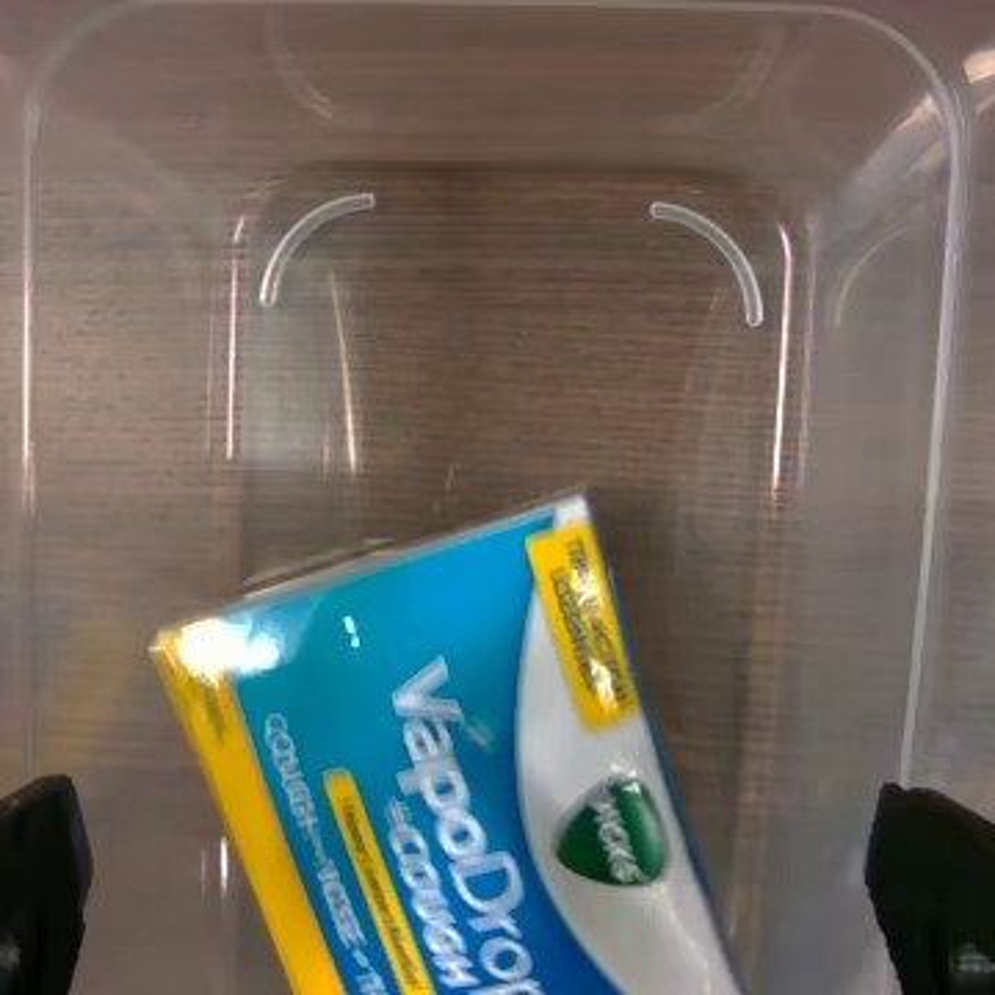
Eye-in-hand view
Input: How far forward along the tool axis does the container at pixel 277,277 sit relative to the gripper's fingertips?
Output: Around 11.8 cm
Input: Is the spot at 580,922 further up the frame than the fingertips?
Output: No
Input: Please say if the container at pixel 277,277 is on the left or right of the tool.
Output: Left
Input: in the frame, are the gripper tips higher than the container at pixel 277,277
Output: No
